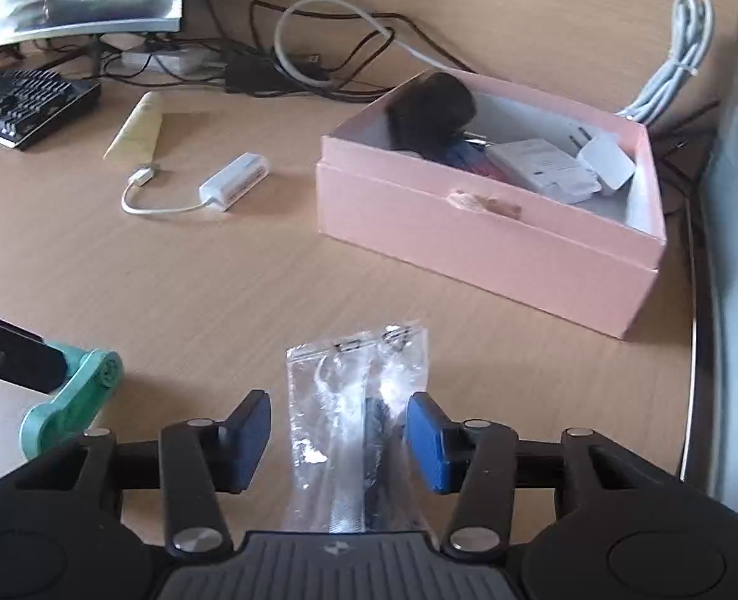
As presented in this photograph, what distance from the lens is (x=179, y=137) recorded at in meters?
0.410

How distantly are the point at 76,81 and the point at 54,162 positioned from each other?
16.3 centimetres

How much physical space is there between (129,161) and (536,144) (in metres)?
0.361

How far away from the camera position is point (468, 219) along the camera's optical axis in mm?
243

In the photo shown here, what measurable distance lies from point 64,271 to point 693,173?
1.745 ft

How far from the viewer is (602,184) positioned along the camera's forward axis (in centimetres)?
33.6

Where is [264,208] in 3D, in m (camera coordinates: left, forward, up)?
(0.073, 0.320, 0.064)

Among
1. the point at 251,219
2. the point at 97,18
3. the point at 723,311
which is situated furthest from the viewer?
the point at 97,18

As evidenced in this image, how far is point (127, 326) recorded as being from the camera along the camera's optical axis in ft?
0.766

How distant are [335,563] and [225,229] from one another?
276 mm

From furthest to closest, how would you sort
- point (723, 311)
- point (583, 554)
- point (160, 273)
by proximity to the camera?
point (160, 273) > point (723, 311) > point (583, 554)

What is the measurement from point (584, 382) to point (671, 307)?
10.6 cm

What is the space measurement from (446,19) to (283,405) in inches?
16.72

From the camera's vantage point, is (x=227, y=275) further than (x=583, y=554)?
Yes

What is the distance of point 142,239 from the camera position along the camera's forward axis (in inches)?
11.39

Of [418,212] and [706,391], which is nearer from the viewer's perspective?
[706,391]

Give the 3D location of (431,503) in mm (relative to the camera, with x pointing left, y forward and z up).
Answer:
(-24, 160, -74)

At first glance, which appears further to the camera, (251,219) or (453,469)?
(251,219)

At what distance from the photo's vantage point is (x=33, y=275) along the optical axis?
259 mm

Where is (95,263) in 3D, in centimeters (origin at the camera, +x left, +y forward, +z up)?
(18.0, 27.1, 2.4)

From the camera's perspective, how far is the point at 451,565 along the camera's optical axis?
0.177ft

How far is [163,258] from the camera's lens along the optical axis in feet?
0.906

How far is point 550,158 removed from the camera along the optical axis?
1.130 ft
